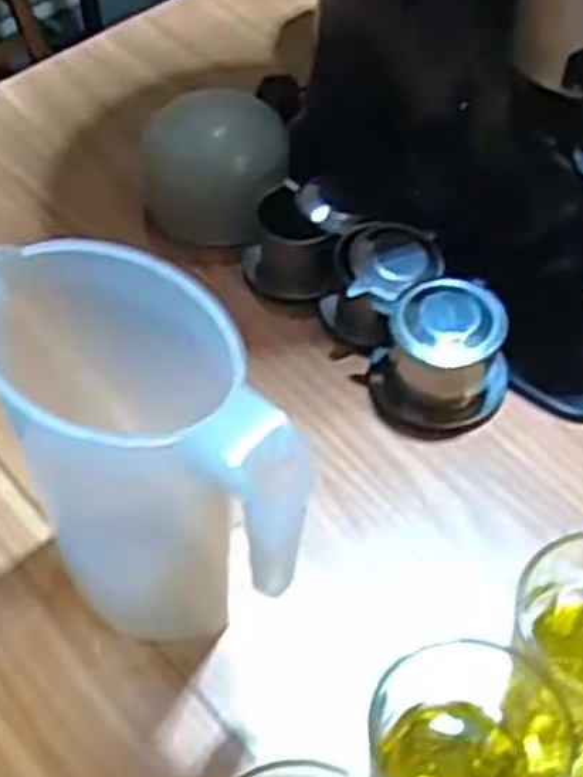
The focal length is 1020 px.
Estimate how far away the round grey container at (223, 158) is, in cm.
77.9
